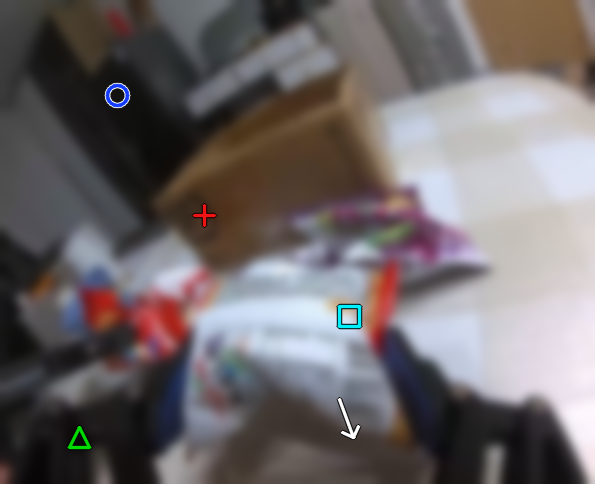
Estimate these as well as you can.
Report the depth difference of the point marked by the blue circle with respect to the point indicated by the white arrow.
64.6in more distance.

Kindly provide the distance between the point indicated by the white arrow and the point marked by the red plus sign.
About 8.1in, straight-line.

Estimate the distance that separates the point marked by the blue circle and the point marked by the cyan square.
~97.0in

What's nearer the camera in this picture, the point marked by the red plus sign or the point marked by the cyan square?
The point marked by the cyan square is closer to the camera.

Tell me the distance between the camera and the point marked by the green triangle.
2.0in.

